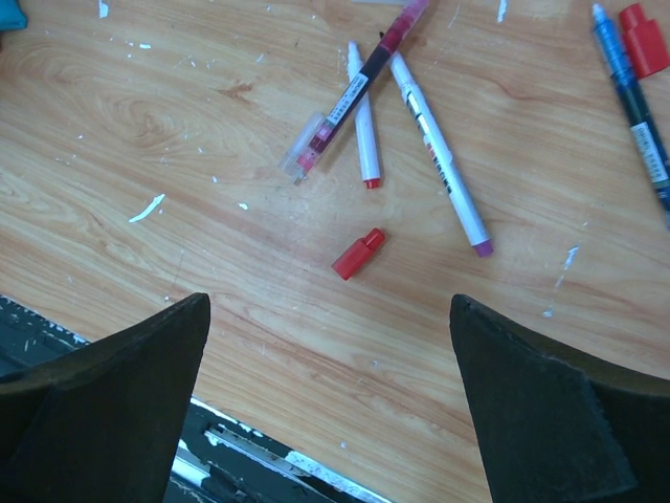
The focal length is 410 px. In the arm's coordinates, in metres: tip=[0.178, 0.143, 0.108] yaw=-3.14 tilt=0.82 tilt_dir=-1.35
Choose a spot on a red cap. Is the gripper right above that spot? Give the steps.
Red cap: at (363, 246)
Spot straight below the gripper: (354, 272)
Offset right in the image ≈ 0.006 m
Offset up in the image ≈ 0.015 m
Image right, in the arm's axes = (cos(yaw), sin(yaw)) = (cos(-3.14), sin(-3.14)) = (-1.000, -0.002)
Image up, in the arm's axes = (-sin(yaw), cos(yaw)) = (0.002, -1.000)
Move = offset right · image right + offset up · image up = 0.006 · (-1.000, -0.002) + 0.015 · (0.002, -1.000) = (-0.006, -0.015) m
Target = tip + move = (0.178, 0.143) + (-0.006, -0.015) = (0.172, 0.128) m
Distance to move = √((-0.006)² + (-0.015)²) = 0.016 m
Lined up (within 0.02 m)? 0.016 < 0.02, so yes
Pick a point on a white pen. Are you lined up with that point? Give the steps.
White pen: at (438, 149)
Spot straight below the gripper: (354, 272)
Offset right in the image ≈ 0.045 m
Offset up in the image ≈ 0.069 m
Image right, in the arm's axes = (cos(yaw), sin(yaw)) = (cos(-3.14), sin(-3.14)) = (-1.000, -0.002)
Image up, in the arm's axes = (-sin(yaw), cos(yaw)) = (0.002, -1.000)
Move = offset right · image right + offset up · image up = 0.045 · (-1.000, -0.002) + 0.069 · (0.002, -1.000) = (-0.045, -0.069) m
Target = tip + move = (0.178, 0.143) + (-0.045, -0.069) = (0.133, 0.074) m
Distance to move = √((-0.045)² + (-0.069)²) = 0.082 m
Lined up (within 0.02 m)? 0.082 ≥ 0.02, so no
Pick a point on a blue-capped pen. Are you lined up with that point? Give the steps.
Blue-capped pen: at (647, 138)
Spot straight below the gripper: (354, 272)
Offset right in the image ≈ 0.144 m
Offset up in the image ≈ 0.071 m
Image right, in the arm's axes = (cos(yaw), sin(yaw)) = (cos(-3.14), sin(-3.14)) = (-1.000, -0.002)
Image up, in the arm's axes = (-sin(yaw), cos(yaw)) = (0.002, -1.000)
Move = offset right · image right + offset up · image up = 0.144 · (-1.000, -0.002) + 0.071 · (0.002, -1.000) = (-0.144, -0.071) m
Target = tip + move = (0.178, 0.143) + (-0.144, -0.071) = (0.034, 0.072) m
Distance to move = √((-0.144)² + (-0.071)²) = 0.161 m
Lined up (within 0.02 m)? 0.161 ≥ 0.02, so no
